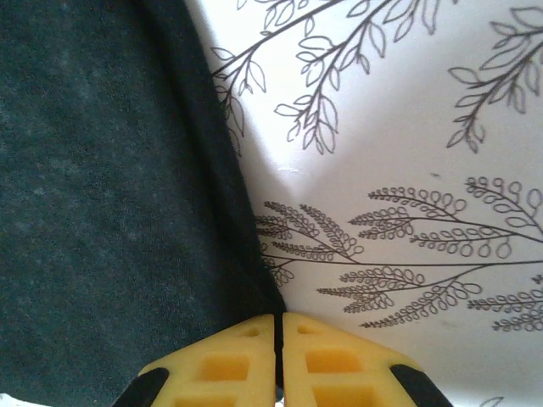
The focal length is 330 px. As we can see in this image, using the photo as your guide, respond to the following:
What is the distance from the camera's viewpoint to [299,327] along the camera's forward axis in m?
0.081

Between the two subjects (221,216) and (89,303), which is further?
(89,303)

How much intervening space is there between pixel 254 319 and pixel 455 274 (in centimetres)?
4.9

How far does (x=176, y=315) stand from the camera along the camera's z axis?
0.317 ft

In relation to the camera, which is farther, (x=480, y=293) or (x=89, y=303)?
(x=89, y=303)

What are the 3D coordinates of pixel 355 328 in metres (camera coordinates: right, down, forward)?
(0.021, 0.032, 0.085)

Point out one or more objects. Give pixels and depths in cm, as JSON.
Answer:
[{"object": "black cloth", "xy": [103, 213], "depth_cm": 9.7}]

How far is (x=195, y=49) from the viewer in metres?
0.074

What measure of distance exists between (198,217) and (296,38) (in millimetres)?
47

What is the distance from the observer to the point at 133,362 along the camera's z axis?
0.379ft

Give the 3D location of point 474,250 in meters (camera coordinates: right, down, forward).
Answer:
(0.040, 0.010, 0.066)

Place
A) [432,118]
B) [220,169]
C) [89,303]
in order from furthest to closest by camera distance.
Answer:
[89,303] > [220,169] > [432,118]

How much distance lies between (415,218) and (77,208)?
3.75 inches

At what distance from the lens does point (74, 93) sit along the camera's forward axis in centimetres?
8.5

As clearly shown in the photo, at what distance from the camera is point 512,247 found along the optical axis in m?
0.063

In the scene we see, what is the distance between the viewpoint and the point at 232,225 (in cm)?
8.5

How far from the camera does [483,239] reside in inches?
2.54
